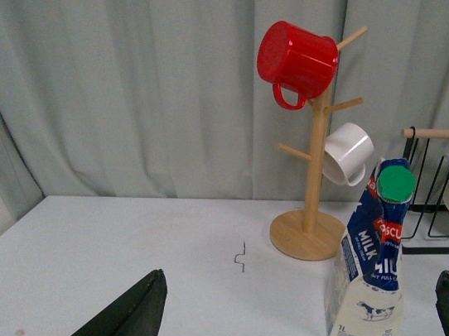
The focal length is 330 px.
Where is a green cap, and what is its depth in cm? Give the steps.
Position in the image: (396, 181)
Edge pixels: (378, 184), (415, 184)
Span in the image = 415 - 378 = 37 px
Actual span ≈ 3.0 cm
Distance = focal length * actual span / span in the image = 330 * 3.0 / 37 = 26.8 cm
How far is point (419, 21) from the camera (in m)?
0.445
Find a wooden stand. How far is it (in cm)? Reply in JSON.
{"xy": [306, 233], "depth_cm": 52.7}
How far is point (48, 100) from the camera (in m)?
0.516
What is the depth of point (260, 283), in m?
0.453
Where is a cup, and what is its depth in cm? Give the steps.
Position in the image: (349, 148)
Edge pixels: (335, 183), (357, 125)
Span in the image = sqrt((357 - 335)^2 + (183 - 125)^2) = 62 px
Actual span ≈ 9.0 cm
Distance = focal length * actual span / span in the image = 330 * 9.0 / 62 = 47.9 cm
